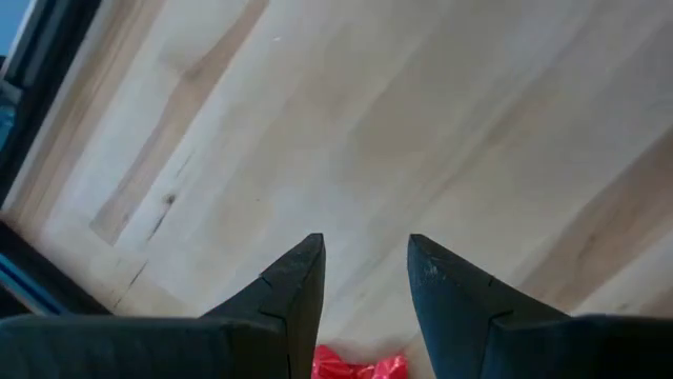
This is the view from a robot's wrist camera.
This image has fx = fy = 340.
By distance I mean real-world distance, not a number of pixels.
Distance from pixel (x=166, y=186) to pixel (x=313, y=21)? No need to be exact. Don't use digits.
Fifteen centimetres.
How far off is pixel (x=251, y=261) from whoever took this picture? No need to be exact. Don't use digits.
Twenty-five centimetres.
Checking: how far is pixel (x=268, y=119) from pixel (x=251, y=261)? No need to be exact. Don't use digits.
Ten centimetres.
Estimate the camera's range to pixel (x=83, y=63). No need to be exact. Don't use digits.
Twenty-four centimetres.
